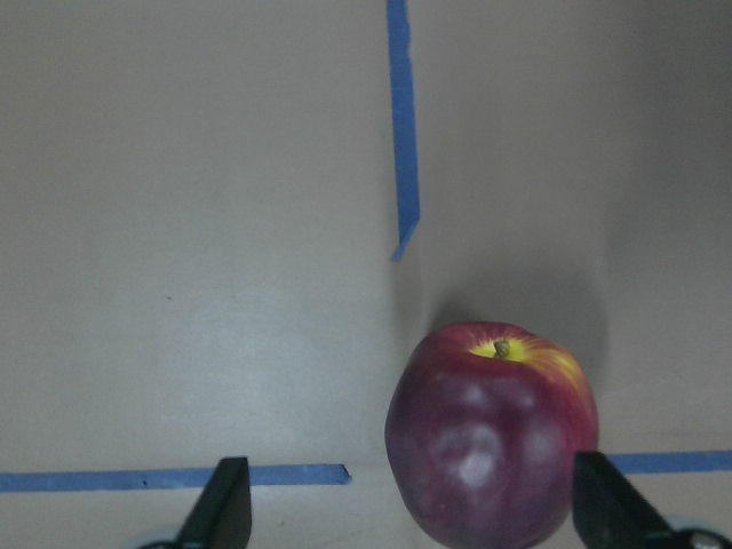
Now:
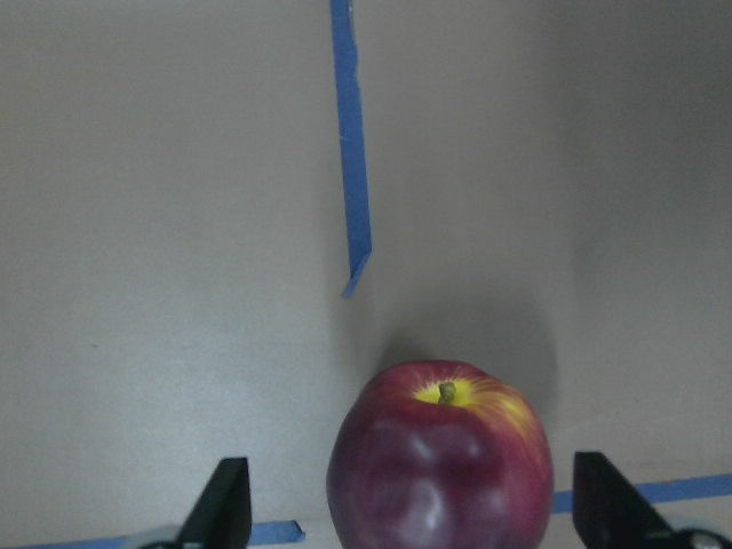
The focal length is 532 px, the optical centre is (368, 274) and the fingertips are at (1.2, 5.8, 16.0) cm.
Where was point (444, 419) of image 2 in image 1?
[502, 371]
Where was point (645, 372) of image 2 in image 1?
[690, 344]
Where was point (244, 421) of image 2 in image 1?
[299, 371]
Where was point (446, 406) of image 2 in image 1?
[503, 360]
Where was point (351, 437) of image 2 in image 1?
[412, 387]
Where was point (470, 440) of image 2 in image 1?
[527, 391]
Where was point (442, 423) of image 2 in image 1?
[499, 375]
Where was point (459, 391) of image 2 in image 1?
[513, 348]
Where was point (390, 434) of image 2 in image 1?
[451, 384]
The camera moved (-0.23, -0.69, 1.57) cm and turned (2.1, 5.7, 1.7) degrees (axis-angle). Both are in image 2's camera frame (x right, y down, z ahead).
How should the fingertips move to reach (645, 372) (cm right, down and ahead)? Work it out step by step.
Same point in image 1: (690, 344)
Lens distortion: small
Corrected for the turn = (690, 344) rotated by (-2.1, -5.7, -1.7) degrees = (625, 351)
Shift in y = 351 - 372 = -21 px
Pixels from centre = 351 - 274 = 77 px
Depth = (focal length × move down - pixels from centre × move ahead) / shift = (532 × (-0.69) - 77 × 1.57) / (-21) = (-367.08 - 120.89) / (-21) = -487.97 / (-21) = 23.2 cm
Right of the camera = (x - centre x) × depth / focal length = (645 - 368) × 23.2 / 532 = 12.1 cm
Down from the camera = (y - centre y) × depth / focal length = (372 - 274) × 23.2 / 532 = 4.3 cm
From the fingertips = (right, down, depth) - fingertips = (12.1, 4.3, 23.2) - (1.2, 5.8, 16.0) = (10.9, -1.5, 7.2) cm
Between the fingers? no
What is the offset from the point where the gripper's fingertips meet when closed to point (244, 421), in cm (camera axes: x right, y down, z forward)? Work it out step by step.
Same point in image 1: (299, 371)
Lens distortion: small
Corrected for the turn = (299, 371) rotated by (-2.1, -5.7, -1.7) degrees = (247, 396)
Shift in y = 396 - 421 = -25 px
Pixels from centre = 396 - 274 = 122 px
Depth = (focal length × move down - pixels from centre × move ahead) / shift = (532 × (-0.69) - 122 × 1.57) / (-25) = (-367.08 - 191.54) / (-25) = -558.62 / (-25) = 22.3 cm
Right of the camera = (x - centre x) × depth / focal length = (244 - 368) × 22.3 / 532 = -5.2 cm
Down from the camera = (y - centre y) × depth / focal length = (421 - 274) × 22.3 / 532 = 6.2 cm
From the fingertips = (right, down, depth) - fingertips = (-5.2, 6.2, 22.3) - (1.2, 5.8, 16.0) = (-6.4, 0.4, 6.3) cm
Between the fingers? no
